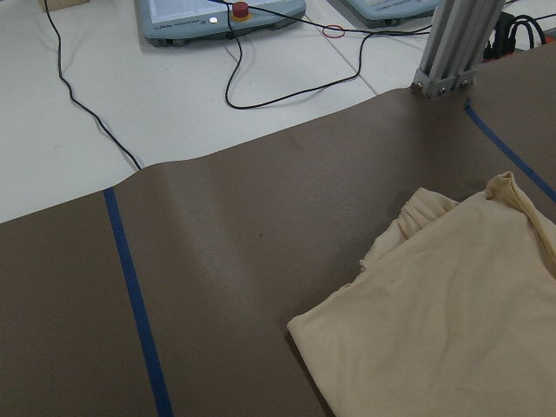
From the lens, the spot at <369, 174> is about 41 cm away.
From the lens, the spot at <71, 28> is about 77 cm away.
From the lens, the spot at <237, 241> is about 37 cm away.
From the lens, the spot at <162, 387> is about 30 cm away.
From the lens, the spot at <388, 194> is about 40 cm away.
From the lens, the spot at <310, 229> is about 38 cm away.
